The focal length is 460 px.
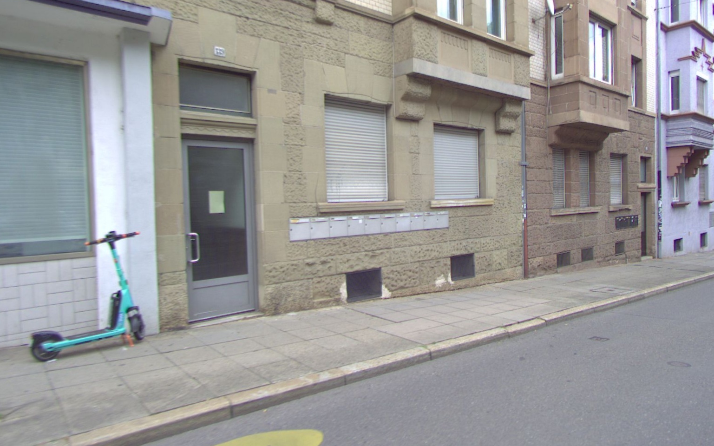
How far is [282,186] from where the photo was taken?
6.91 meters

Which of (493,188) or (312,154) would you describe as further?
(493,188)

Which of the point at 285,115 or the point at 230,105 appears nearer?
the point at 285,115

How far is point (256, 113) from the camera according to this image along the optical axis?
669 cm

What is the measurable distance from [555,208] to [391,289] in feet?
19.4

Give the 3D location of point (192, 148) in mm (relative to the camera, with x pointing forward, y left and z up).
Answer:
(6264, 2220, 962)

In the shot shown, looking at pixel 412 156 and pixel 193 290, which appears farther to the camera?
pixel 412 156

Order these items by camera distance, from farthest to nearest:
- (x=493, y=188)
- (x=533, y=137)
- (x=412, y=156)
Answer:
(x=533, y=137), (x=493, y=188), (x=412, y=156)

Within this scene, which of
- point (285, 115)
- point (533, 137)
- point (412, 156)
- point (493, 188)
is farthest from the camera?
point (533, 137)

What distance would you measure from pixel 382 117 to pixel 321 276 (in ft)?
9.97

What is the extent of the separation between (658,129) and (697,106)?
6.34 feet

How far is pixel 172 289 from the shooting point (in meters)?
5.93

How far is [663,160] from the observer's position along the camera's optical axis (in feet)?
54.6

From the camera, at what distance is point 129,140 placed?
548 centimetres

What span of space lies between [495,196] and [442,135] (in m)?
1.96

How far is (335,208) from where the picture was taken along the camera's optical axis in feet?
24.5

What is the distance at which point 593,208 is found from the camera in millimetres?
13221

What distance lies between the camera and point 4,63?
4.97m

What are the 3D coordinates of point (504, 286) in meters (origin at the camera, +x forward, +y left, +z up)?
(9.77, -3.15, -1.31)

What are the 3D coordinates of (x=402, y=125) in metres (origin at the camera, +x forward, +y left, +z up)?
(8.43, -0.85, 1.73)

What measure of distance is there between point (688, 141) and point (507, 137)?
437 inches

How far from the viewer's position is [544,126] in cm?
1154

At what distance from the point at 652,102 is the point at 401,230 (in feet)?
43.1
